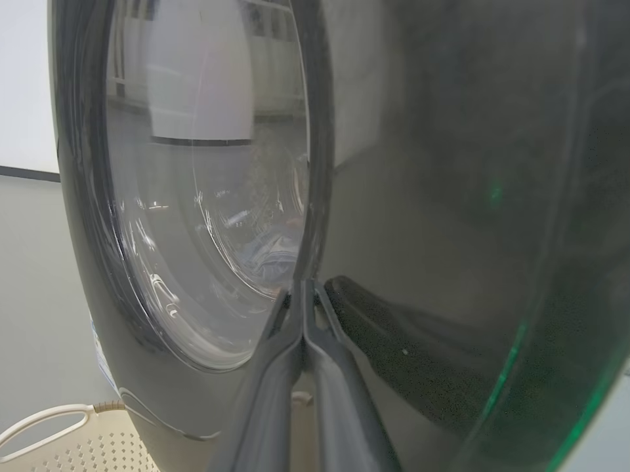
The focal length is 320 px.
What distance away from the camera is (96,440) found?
34.4 centimetres

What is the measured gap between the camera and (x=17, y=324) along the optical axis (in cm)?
57.2

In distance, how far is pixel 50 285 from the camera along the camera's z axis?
68.2cm

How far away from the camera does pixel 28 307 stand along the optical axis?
2.013ft

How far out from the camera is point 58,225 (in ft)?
2.92

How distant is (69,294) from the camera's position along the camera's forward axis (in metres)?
0.67

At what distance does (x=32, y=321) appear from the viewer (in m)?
0.59
